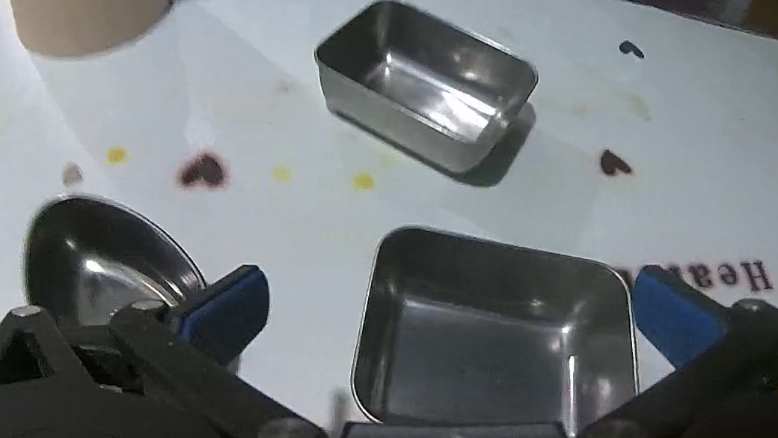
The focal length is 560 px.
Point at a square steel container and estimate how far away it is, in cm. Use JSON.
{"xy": [435, 89], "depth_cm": 40.9}
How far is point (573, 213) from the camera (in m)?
0.357
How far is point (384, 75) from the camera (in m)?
0.407
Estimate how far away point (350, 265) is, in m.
0.294
